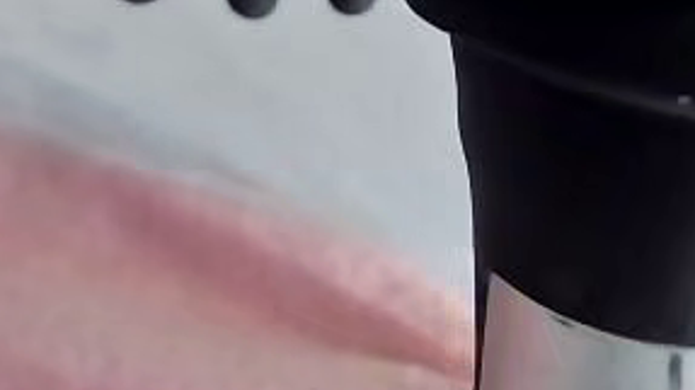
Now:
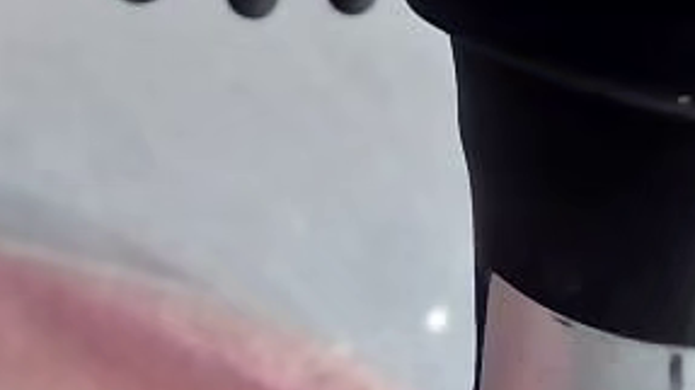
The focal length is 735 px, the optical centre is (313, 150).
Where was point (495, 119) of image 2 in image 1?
on the gripper
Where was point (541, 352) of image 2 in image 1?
on the gripper
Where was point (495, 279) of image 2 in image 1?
on the gripper
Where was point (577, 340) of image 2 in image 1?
on the gripper
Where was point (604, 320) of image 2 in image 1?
on the gripper
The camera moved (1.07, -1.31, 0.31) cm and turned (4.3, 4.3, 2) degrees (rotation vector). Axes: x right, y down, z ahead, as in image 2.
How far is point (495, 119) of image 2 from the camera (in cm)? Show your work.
In image 1: it moves with the camera, so can't triangulate
Depth by eye ≈ 6.4 cm
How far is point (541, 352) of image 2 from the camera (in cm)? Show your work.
In image 1: it moves with the camera, so can't triangulate
Depth by eye ≈ 7.4 cm
